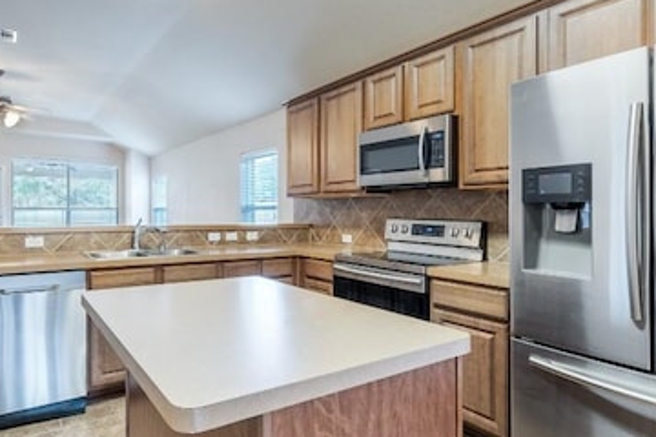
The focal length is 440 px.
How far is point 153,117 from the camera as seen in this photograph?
597 cm

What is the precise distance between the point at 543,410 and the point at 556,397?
3.3 inches

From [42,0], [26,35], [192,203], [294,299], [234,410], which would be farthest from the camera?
[192,203]

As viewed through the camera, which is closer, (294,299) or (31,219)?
(294,299)

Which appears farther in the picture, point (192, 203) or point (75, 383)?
point (192, 203)

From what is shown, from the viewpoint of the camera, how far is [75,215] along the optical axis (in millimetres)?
8051

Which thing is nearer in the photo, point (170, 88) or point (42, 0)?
point (42, 0)

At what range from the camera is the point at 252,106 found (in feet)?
15.3

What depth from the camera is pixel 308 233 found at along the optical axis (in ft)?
14.4

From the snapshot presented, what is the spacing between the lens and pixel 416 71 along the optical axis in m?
3.01

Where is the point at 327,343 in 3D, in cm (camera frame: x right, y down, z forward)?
(-2, 30, 108)

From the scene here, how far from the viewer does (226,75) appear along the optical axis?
409 centimetres

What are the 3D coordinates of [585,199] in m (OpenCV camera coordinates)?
(0.92, -0.08, 1.78)

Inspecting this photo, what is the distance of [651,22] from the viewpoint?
80.8 inches

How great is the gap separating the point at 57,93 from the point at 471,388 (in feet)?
20.1

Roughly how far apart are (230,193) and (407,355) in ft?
16.4

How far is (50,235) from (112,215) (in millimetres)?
6173

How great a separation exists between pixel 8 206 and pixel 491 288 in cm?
818

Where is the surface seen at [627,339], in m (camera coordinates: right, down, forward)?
(0.99, 0.41, 1.67)

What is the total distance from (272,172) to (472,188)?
2.73m

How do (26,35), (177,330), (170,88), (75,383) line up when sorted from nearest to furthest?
(177,330) < (75,383) < (26,35) < (170,88)

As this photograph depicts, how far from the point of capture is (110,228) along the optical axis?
10.4ft

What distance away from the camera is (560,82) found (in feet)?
6.04
